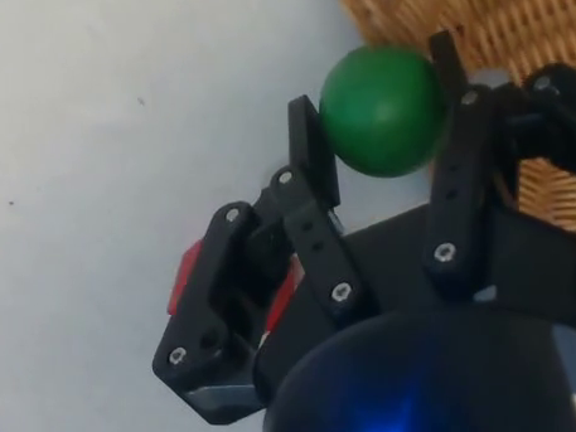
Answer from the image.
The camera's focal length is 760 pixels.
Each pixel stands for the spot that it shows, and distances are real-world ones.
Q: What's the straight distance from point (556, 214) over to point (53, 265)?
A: 29.7 cm
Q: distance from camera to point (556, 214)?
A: 37.8 cm
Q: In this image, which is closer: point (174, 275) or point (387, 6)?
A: point (387, 6)
